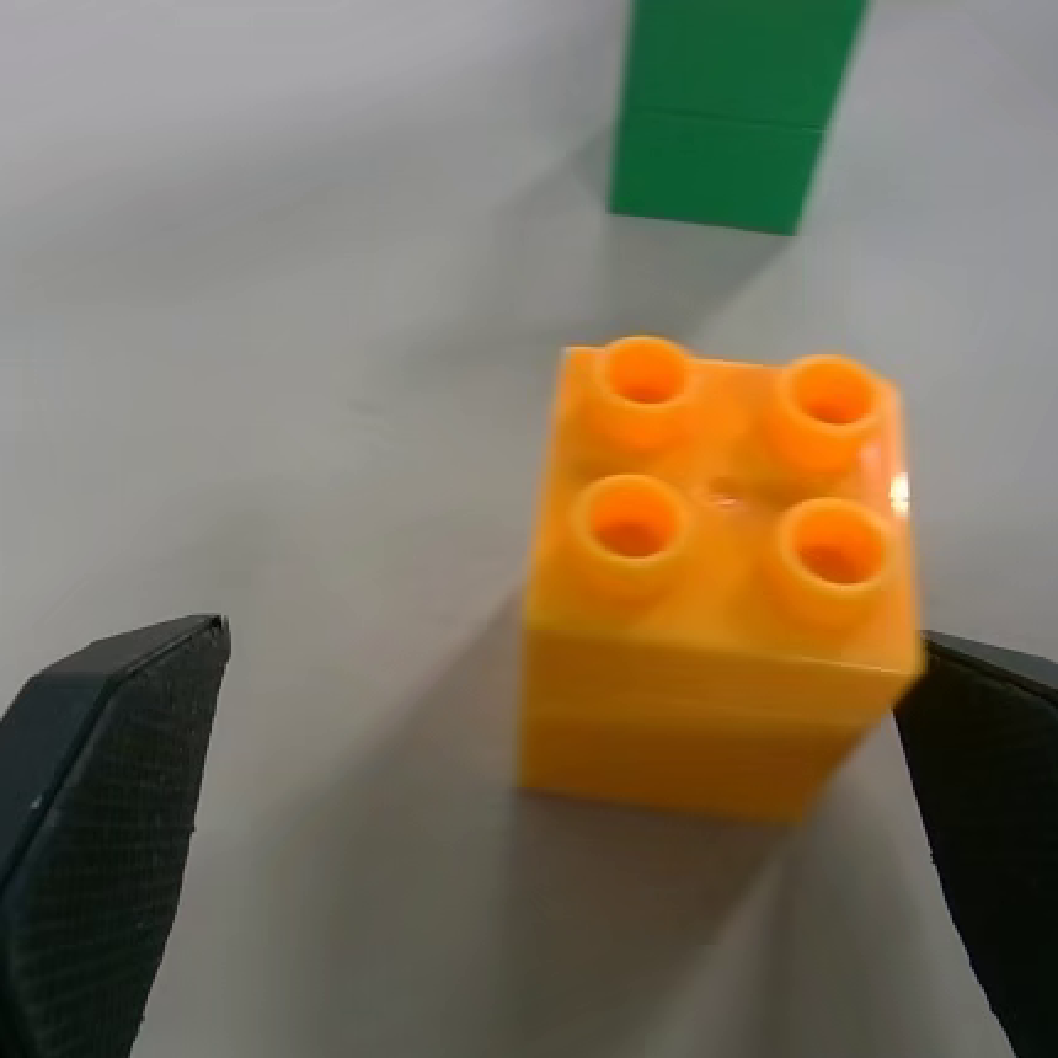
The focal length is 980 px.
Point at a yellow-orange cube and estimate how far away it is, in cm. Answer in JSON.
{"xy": [724, 576], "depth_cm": 7.8}
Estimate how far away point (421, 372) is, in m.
0.143
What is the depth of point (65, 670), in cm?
7.5
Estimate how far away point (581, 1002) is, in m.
0.095
